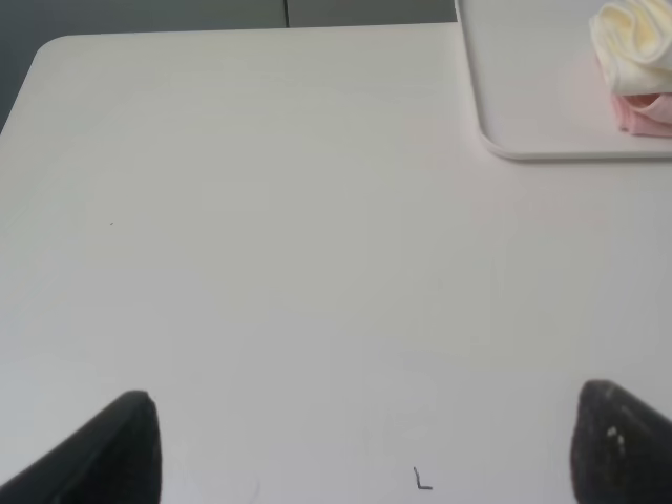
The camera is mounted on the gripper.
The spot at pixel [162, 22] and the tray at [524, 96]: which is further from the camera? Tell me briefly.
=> The spot at pixel [162, 22], by depth.
